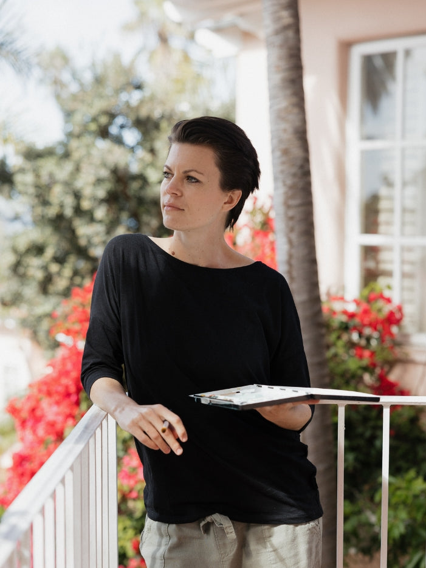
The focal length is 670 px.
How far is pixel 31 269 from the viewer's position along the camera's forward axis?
465 inches

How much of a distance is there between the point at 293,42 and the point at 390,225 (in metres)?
2.16

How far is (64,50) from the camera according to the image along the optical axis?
12.9 meters

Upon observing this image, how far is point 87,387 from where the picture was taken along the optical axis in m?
1.66

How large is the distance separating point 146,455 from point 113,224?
9.73 metres

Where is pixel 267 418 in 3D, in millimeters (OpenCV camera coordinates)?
(141, 351, 1737)

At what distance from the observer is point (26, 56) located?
6.20m

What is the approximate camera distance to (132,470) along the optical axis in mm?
4311

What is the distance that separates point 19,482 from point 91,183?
22.8ft

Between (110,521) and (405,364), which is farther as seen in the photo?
(405,364)

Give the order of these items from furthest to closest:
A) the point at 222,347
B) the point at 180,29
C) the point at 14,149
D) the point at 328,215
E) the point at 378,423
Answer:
the point at 180,29 > the point at 14,149 > the point at 328,215 > the point at 378,423 > the point at 222,347

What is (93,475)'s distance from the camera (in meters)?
1.82

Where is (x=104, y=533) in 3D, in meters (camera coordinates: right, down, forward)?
(-0.33, 0.76, 2.02)

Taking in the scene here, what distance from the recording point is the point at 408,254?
16.4ft

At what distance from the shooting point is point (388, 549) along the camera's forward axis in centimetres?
382

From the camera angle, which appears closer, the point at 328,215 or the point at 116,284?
the point at 116,284

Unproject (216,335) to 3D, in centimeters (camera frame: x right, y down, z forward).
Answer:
(1, 13, 173)

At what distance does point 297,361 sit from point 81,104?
34.8 feet

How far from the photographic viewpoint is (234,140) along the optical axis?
70.8 inches

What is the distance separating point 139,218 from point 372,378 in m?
7.65

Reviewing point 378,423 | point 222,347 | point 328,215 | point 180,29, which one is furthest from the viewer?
point 180,29

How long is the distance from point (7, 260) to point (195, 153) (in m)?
10.8

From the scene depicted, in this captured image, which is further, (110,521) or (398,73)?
(398,73)
